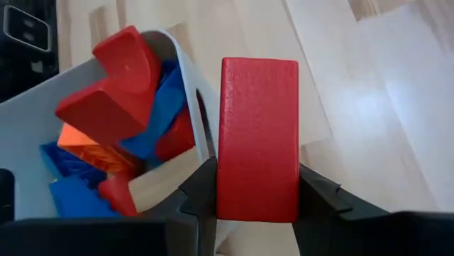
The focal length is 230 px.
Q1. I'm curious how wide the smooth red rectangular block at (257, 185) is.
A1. About 2.9 cm across.

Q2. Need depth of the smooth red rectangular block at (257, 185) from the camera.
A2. Depth: 8.3 cm.

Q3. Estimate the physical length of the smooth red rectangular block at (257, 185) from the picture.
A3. Somewhere around 6.0 cm.

